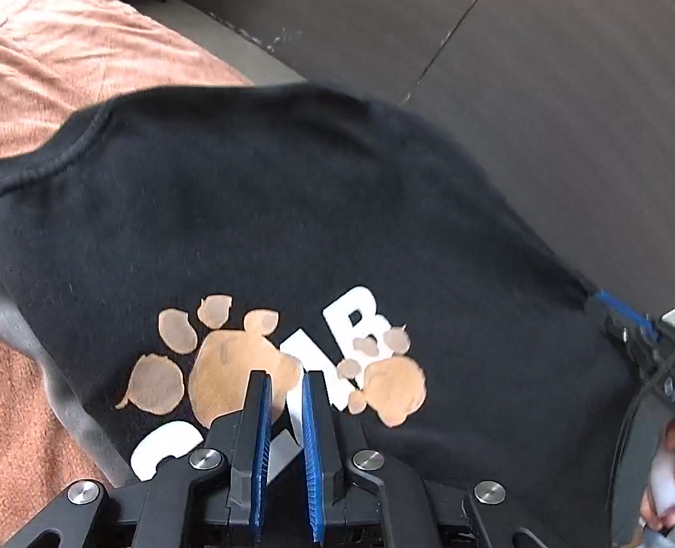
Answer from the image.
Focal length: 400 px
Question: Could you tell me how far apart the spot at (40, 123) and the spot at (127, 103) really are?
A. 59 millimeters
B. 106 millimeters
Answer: B

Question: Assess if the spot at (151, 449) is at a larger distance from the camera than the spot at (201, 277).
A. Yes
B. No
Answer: B

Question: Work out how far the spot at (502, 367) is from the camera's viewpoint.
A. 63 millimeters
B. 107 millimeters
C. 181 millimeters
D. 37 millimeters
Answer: C

